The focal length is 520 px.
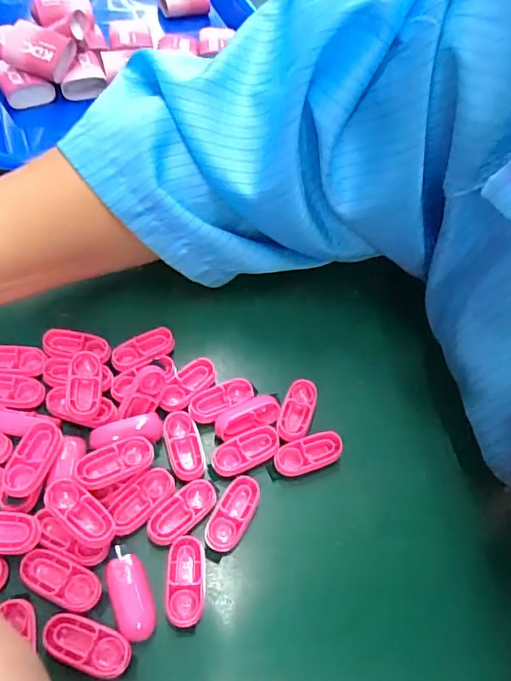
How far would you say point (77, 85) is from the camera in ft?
1.297

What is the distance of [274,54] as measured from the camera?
25.3 cm

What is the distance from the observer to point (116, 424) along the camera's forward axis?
0.244 meters

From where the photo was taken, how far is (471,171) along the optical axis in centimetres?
21.0

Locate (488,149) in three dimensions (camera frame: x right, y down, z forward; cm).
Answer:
(9.0, -7.4, 20.3)

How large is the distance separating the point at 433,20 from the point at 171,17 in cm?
37.1

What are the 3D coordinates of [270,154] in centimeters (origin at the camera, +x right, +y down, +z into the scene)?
(0.7, -8.8, 24.9)

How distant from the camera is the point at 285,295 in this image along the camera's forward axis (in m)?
0.330

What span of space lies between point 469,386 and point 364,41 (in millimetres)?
156

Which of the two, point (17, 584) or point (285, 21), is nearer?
point (17, 584)

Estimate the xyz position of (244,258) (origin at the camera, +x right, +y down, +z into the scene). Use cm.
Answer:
(-0.6, -4.4, 28.2)

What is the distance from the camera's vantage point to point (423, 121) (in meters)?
0.216

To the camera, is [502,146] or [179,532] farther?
[179,532]

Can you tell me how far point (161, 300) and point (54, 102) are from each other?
196mm

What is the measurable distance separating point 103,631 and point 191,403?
4.13 inches

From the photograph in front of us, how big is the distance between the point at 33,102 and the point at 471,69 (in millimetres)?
322

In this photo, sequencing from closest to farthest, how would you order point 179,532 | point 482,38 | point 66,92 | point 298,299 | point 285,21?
point 482,38, point 179,532, point 285,21, point 298,299, point 66,92

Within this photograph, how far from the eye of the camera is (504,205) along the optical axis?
184mm

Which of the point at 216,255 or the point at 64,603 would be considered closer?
the point at 64,603

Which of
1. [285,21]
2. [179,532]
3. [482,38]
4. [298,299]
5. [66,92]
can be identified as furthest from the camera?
[66,92]

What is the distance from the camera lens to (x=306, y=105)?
22.3cm

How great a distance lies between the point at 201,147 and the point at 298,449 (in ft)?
0.498

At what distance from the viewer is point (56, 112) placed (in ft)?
1.312
